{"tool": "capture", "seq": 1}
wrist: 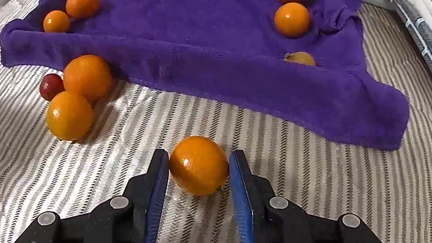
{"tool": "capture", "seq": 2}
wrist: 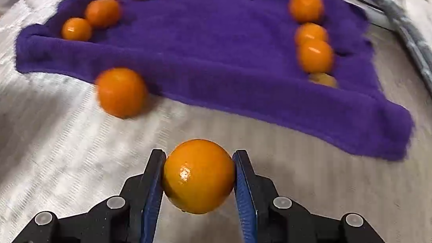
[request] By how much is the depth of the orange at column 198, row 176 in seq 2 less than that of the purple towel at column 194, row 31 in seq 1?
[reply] 12.4 centimeters
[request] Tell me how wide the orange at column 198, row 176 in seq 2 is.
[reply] about 3.3 centimeters
